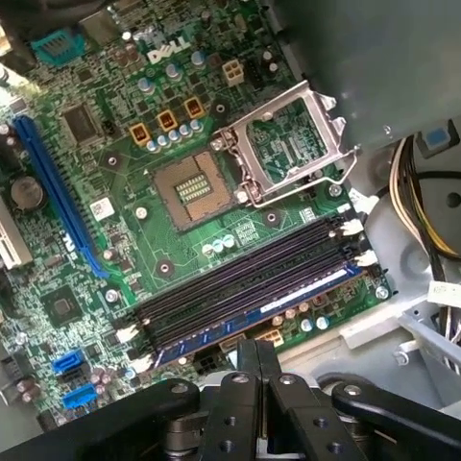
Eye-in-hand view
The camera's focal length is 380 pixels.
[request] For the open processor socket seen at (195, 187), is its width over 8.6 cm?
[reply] nope
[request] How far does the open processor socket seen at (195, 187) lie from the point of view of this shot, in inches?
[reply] 9.3 in.
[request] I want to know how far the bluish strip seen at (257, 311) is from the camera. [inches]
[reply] Looks like 8.7 in.
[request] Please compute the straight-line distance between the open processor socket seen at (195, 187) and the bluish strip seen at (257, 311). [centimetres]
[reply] They're about 8.5 cm apart.
